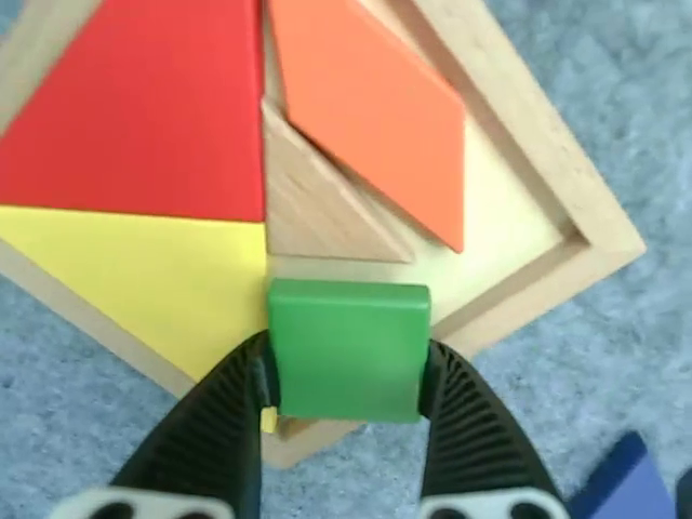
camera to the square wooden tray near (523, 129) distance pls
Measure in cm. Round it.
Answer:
About 10 cm from the camera.
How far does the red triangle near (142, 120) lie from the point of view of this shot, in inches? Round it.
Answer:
4 in from the camera.
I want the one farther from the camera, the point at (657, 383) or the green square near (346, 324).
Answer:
The point at (657, 383) is further.
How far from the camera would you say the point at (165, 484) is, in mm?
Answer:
About 78 mm from the camera.
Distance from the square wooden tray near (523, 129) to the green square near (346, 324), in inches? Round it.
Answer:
Looks like 2 in.
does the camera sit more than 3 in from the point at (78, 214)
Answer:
yep
